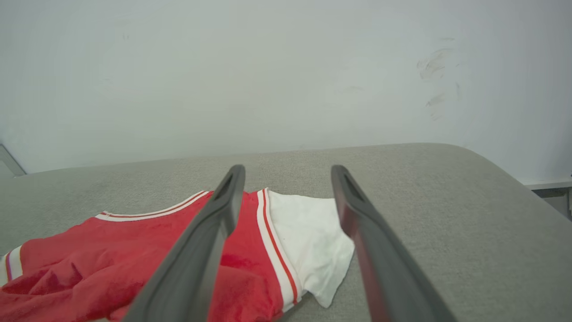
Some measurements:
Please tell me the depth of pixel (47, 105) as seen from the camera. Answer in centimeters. 61.5 cm
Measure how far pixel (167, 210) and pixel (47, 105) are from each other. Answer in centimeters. 67.2 cm
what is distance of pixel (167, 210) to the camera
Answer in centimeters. 30.2 cm
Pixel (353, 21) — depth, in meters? 0.476 m
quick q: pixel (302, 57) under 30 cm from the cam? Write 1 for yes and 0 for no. 0
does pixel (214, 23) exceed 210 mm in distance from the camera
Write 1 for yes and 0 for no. 1
